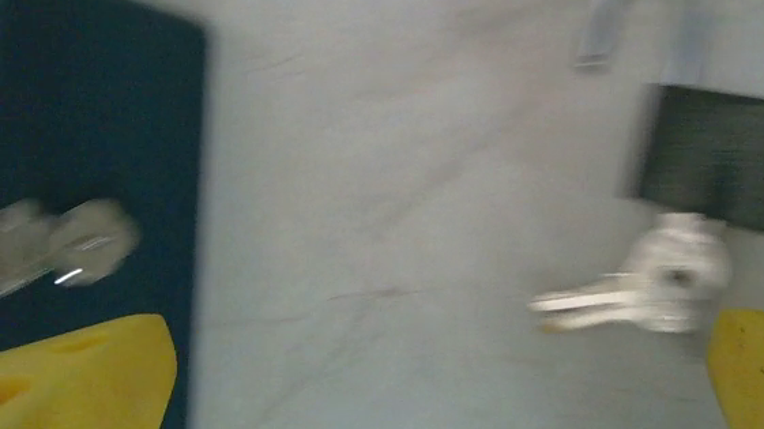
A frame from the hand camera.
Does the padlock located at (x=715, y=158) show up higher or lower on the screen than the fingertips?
The padlock located at (x=715, y=158) is higher in the image.
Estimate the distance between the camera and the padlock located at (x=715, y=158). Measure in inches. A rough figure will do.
From the lens, the padlock located at (x=715, y=158) is about 5 inches away.
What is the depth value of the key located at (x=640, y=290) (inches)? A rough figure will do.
The camera sees the key located at (x=640, y=290) at a depth of 5 inches.
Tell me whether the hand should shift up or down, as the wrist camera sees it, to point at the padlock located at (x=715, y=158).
For the fingers to point right at the padlock located at (x=715, y=158), the wrist-cam view says move up.
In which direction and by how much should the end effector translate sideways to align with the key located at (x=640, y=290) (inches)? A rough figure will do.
With respect to the gripper tips, the lateral displacement of the key located at (x=640, y=290) is 2 inches right.
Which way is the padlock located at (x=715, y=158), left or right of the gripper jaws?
For alignment with the padlock located at (x=715, y=158), the direction of travel is right.
